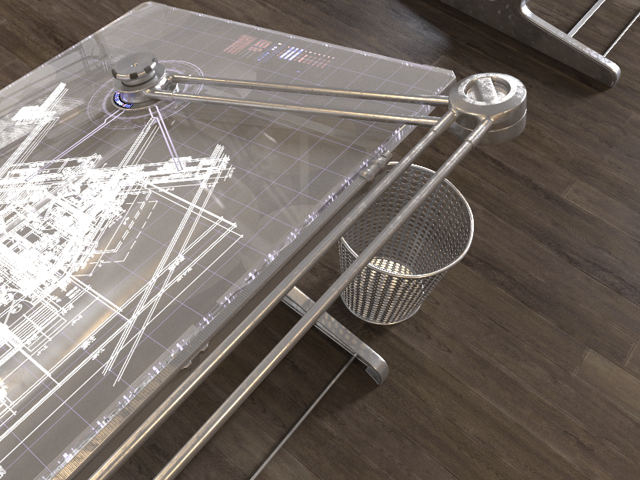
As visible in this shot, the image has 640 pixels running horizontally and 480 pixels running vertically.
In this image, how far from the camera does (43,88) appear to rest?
147 cm

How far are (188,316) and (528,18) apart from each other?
7.09ft

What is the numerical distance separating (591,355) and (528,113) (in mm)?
936

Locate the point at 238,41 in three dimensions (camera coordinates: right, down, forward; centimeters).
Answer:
(-18, -43, 146)

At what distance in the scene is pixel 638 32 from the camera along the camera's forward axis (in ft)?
9.08

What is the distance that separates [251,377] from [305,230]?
292mm

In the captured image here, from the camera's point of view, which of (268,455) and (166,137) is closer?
(166,137)

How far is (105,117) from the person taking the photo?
4.37ft

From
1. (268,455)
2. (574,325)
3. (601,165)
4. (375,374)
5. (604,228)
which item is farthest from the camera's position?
(601,165)

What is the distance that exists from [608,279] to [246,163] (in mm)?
1400

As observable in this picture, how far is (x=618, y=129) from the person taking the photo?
2.45 meters

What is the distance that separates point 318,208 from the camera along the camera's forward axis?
1.03 metres

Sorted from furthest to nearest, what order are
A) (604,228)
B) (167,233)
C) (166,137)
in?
(604,228), (166,137), (167,233)

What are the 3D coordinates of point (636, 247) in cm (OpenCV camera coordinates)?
(99, 2, 217)

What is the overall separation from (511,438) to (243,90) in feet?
3.72

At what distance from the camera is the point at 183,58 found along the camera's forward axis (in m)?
1.45

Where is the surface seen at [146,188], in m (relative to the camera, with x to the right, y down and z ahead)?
(-0.29, -0.09, 1.14)

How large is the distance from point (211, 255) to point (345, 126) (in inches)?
13.4

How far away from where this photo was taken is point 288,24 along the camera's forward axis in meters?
2.65

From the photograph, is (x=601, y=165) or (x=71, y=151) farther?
(x=601, y=165)

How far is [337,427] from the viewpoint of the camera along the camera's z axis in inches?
70.0

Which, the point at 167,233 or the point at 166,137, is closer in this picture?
the point at 167,233

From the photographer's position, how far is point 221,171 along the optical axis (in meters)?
1.14
